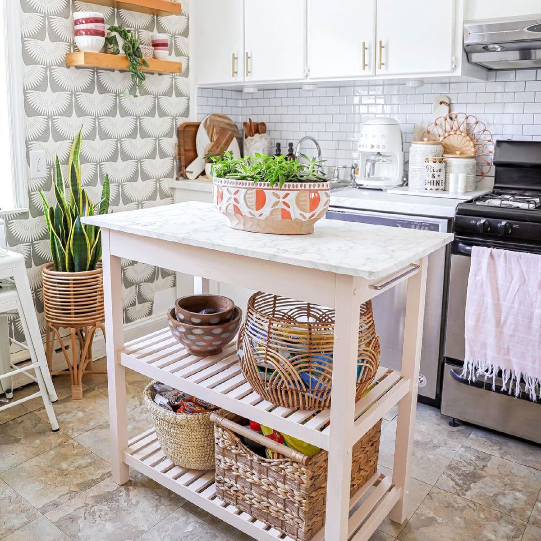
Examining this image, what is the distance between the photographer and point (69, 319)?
2.82 meters

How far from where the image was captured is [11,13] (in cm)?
269

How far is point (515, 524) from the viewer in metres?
2.03

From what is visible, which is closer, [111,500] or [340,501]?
[340,501]

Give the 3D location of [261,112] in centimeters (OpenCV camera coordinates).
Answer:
(-6, -106, 392)

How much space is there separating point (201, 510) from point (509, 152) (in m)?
2.26

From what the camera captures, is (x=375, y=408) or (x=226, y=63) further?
(x=226, y=63)

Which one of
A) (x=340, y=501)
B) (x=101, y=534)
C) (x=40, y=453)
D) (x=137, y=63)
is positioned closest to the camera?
(x=340, y=501)

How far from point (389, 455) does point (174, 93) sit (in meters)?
2.45

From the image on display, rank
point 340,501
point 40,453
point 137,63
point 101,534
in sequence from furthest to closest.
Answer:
point 137,63, point 40,453, point 101,534, point 340,501

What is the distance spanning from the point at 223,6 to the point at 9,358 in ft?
7.63

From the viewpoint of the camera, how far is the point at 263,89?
3832 millimetres

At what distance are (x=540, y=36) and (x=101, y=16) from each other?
6.77 feet

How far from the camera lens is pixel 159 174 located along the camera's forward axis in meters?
3.60

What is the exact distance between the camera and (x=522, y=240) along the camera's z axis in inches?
94.1

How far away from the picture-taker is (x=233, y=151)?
12.5 feet

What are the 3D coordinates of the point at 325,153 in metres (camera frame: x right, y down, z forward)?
(0.35, -0.74, 3.68)

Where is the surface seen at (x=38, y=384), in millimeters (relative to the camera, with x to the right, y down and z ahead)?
(-1020, 501, 2553)

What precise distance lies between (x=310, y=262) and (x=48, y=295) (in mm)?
1820

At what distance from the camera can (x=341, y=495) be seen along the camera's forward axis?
62.2 inches

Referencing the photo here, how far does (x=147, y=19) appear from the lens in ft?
11.0

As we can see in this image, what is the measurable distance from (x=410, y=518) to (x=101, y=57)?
2.53 metres
